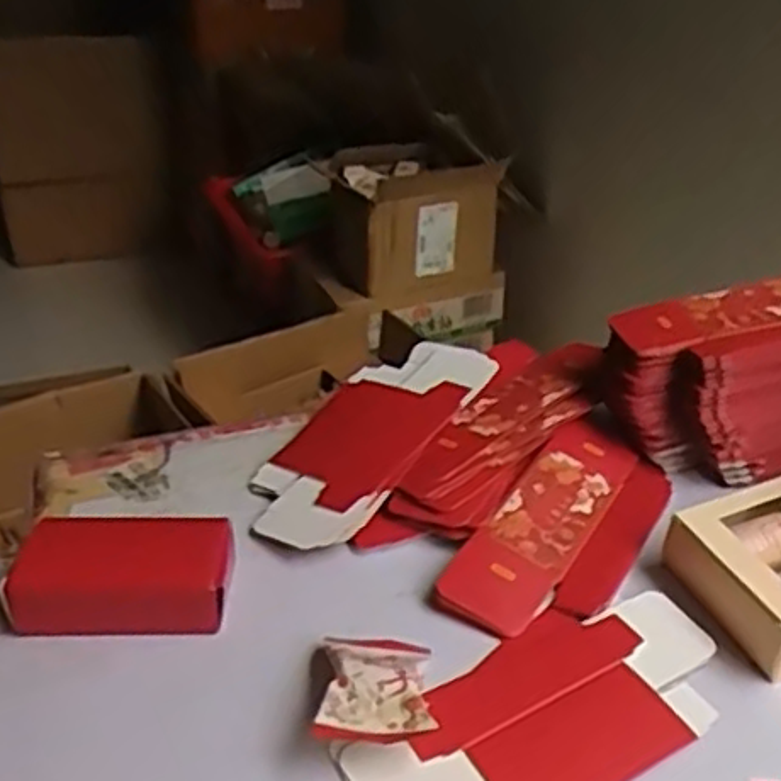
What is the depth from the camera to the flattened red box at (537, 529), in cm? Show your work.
Opposite edges: (632, 451), (487, 631)
Real size across the line of sight ≈ 12.6 cm
Apparent size = √((632 - 487)² + (631 - 451)²) = 231 px
Focal length ≈ 950 px
Distance = focal length × real size / apparent size = 950 × 12.6 / 231 = 51.8 cm
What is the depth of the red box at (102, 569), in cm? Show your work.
Opposite edges: (2, 580), (229, 578)
Real size across the line of sight ≈ 11.0 cm
Apparent size = √((229 - 2)² + (580 - 578)²) = 227 px
Distance = focal length × real size / apparent size = 950 × 11.0 / 227 = 46.0 cm
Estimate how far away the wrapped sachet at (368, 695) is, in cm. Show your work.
Opposite edges: (312, 723), (438, 723)
Real size across the line of sight ≈ 5.5 cm
Apparent size = 438 - 312 = 126 px
Distance = focal length × real size / apparent size = 950 × 5.5 / 126 = 41.5 cm
